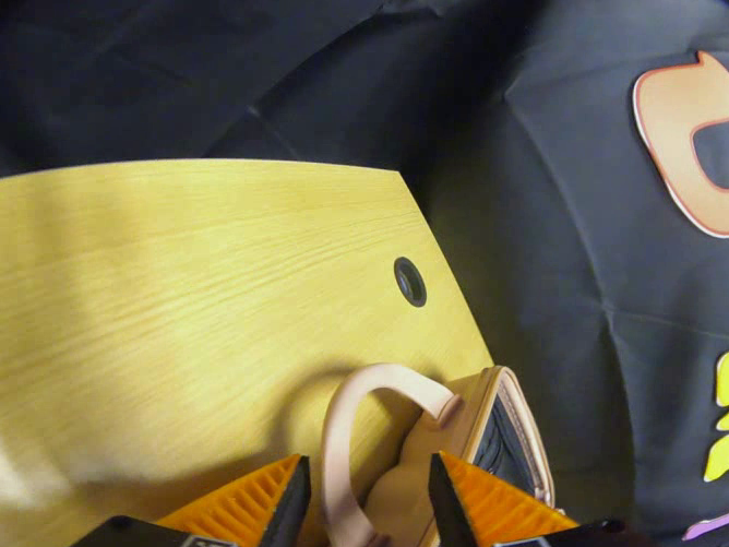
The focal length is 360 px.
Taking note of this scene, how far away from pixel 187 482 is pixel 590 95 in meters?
0.55

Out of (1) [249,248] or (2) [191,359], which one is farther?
(1) [249,248]

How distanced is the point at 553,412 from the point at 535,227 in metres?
0.31

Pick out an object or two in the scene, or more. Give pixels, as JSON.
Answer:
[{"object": "pale loop handle", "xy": [351, 459]}]

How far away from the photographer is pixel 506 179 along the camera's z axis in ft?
1.31

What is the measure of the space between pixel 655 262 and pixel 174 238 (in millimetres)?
492

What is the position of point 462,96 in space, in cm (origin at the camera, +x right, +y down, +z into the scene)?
(12.4, -27.1, 39.9)

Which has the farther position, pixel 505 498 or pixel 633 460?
pixel 633 460

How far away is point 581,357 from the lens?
15.60 inches

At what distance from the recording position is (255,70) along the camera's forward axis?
0.40m

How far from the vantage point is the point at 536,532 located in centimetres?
6.2

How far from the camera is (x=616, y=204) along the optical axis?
34.2cm

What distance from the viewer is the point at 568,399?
1.352 feet

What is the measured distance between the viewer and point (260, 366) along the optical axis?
6.27 inches

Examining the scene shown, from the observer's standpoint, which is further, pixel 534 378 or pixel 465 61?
pixel 534 378

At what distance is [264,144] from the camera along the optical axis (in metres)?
0.54

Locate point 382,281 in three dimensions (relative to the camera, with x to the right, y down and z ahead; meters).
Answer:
(0.015, 0.007, 0.295)

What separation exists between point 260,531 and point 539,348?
0.45 metres
